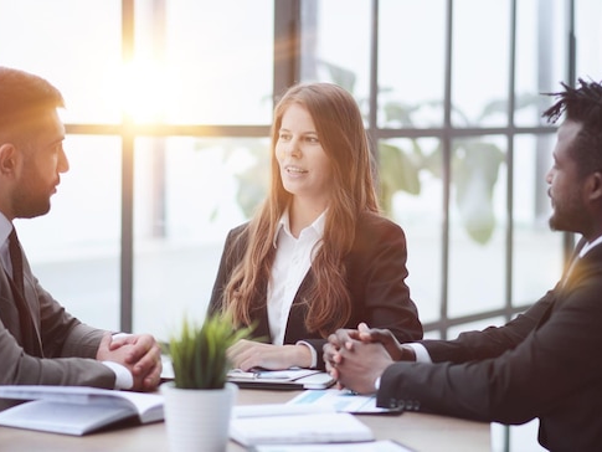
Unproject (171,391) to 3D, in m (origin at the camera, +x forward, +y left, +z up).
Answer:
(1.69, 0.20, -0.26)

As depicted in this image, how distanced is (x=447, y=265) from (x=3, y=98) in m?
2.69

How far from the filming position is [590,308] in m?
2.06

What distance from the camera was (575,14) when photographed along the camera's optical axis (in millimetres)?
5521

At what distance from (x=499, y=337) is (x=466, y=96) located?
2350 millimetres

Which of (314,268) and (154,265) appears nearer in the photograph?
(314,268)

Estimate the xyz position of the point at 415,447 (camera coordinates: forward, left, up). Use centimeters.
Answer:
(189, -20, -38)

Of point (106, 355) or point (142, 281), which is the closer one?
point (106, 355)

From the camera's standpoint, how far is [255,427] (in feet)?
6.25

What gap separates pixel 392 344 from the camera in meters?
2.42

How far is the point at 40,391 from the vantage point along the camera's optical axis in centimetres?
192

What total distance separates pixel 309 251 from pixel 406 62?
171cm

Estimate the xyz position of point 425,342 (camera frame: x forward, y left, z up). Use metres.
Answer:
(2.54, -0.29, -0.27)

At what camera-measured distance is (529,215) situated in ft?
17.6

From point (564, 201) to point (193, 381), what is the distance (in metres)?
0.93

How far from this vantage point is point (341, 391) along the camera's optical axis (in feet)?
7.59

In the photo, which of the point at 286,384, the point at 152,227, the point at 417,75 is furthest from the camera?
the point at 417,75

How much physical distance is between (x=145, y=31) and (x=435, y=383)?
194cm

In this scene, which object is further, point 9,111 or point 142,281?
point 142,281

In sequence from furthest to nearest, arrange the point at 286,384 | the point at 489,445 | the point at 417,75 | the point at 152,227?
the point at 417,75
the point at 152,227
the point at 286,384
the point at 489,445

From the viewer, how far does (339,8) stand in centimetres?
419

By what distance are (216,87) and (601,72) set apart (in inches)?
109

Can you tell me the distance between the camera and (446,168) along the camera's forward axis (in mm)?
4728
